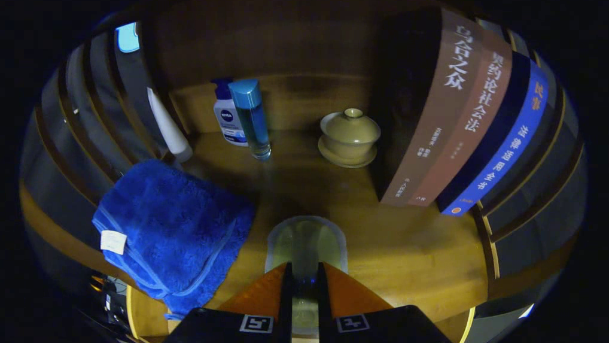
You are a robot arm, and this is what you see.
Is the point at <248, 70> more remote from the camera than the folded blue towel at <173, 226>? (yes/no)
Answer: Yes.
How far does the white lotion bottle at <227, 117> lie from the point of view of this shot?
Answer: I'd say 27.3 cm.
depth of the saucer at <346, 163>
Answer: It's roughly 27.5 cm from the lens.
Which of the white tube at <170, 126> and the wooden countertop at <414, 256> is at the greater distance from the camera?
Answer: The more distant is the white tube.
If I'm looking through this camera, how far away is the point at <180, 300>?
Answer: Maybe 12.5 cm.
How far apart are the white lotion bottle at <227, 117> and the folded blue towel at <173, 226> in real space, point to point?
Answer: Straight line: 19.5 cm.
Estimate the camera's range to the point at <182, 94>.
Answer: Maybe 28.8 cm.
Need the farther of the point at <337, 313> and the point at <391, 158> from the camera.
Answer: The point at <391, 158> is further away.
